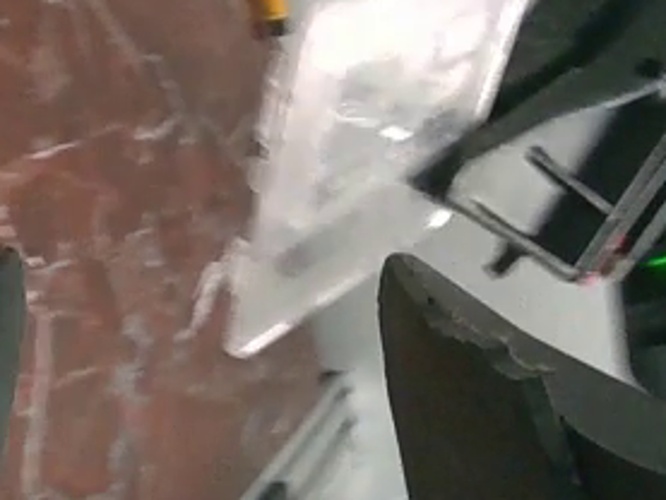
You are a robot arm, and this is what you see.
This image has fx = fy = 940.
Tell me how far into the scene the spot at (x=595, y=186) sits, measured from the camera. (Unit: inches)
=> About 11.2 inches.
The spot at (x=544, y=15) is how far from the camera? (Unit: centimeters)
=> The camera is 28.0 centimeters from the spot at (x=544, y=15).
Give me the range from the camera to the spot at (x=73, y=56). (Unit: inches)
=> Approximately 17.4 inches.
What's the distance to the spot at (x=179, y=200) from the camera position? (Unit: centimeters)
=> It's about 55.1 centimeters away.
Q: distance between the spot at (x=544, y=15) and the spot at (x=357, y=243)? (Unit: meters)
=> Estimated: 0.106 meters.
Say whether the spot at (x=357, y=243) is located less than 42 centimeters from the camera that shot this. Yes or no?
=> Yes
